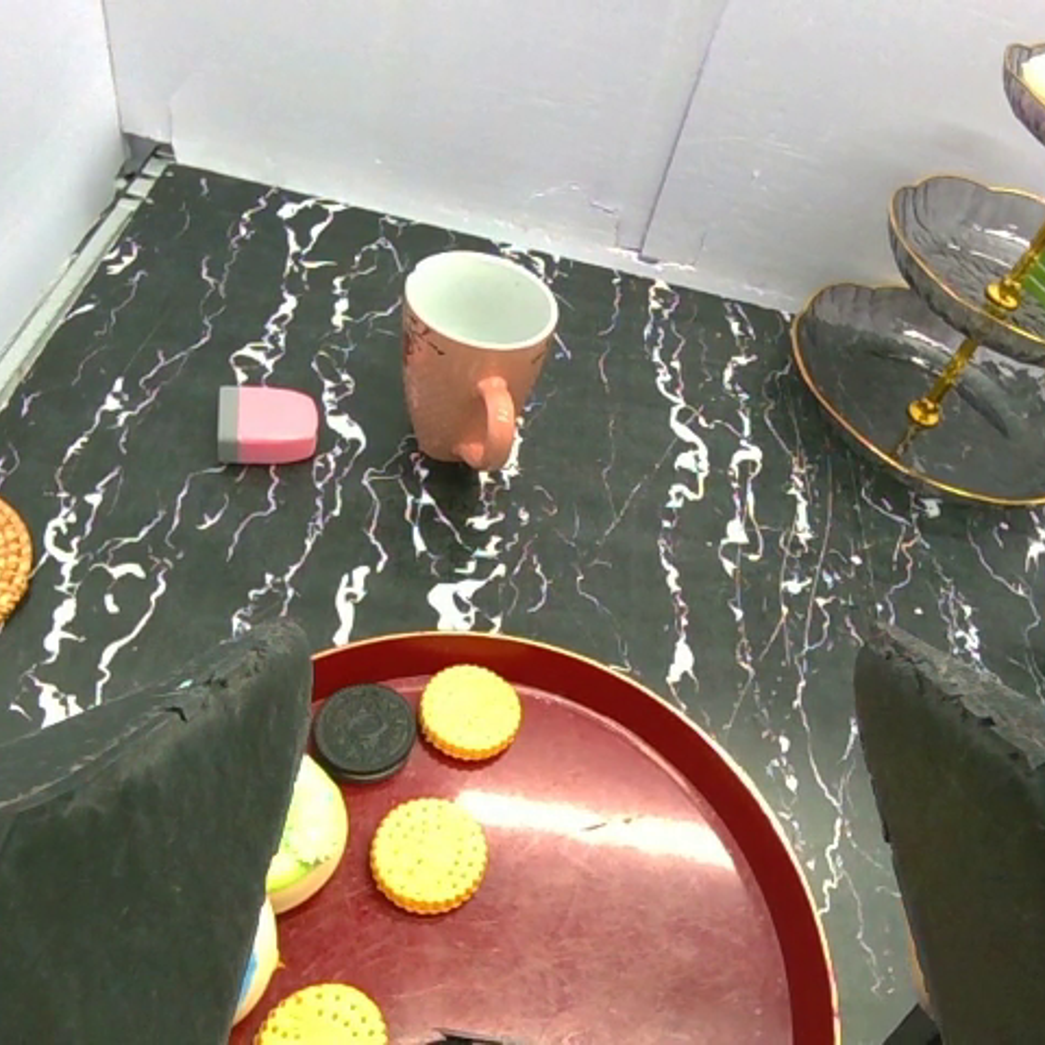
Would tapping the gold stand at pixel 1006,292 from the right move it closer to the middle of the image?

Yes

Which side edge, left or right, would the gold stand at pixel 1006,292 leave the frame through if it took the longest horizontal path out?

Left

